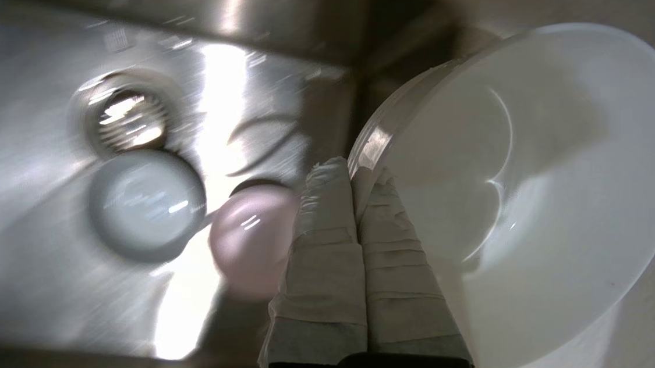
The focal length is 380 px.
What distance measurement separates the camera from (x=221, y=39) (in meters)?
0.42

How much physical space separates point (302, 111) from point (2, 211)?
0.35 m

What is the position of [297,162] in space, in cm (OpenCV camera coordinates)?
(-3.8, -2.6, 46.1)

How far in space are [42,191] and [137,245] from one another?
0.385 feet

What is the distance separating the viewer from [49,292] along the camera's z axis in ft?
1.37

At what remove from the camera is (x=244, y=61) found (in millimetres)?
434

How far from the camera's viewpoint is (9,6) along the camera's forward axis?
371 mm

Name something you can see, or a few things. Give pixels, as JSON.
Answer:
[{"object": "white bowl", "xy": [527, 195]}]

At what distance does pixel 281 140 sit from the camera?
1.491ft

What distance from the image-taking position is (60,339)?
0.42 meters

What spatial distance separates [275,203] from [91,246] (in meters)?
0.22

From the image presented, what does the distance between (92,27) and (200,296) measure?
1.073ft

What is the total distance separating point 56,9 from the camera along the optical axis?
0.38m

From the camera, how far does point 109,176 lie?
16.19 inches

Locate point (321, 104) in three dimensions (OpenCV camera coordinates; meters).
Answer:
(-0.008, -0.095, 0.454)
